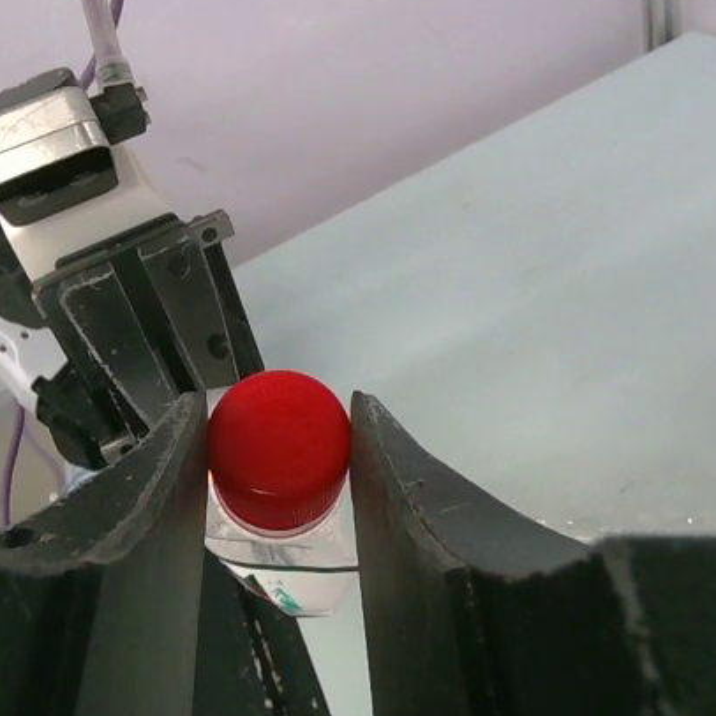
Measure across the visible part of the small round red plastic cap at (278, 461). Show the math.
Physical size ≈ 3.2 cm
Endpoints: (278, 371), (278, 529)
Size in the image = 529 - 371 = 158 px
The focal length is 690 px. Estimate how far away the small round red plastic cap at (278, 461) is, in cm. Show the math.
Depth = focal length × physical size / size in the image = 690 × 3.2 / 158 = 14.0 cm
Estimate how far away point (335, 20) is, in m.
0.766
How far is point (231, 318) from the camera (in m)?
0.281
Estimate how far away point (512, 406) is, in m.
0.538
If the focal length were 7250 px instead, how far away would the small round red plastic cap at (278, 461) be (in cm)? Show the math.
Depth = focal length × physical size / size in the image = 7250 × 3.2 / 158 = 146.8 cm
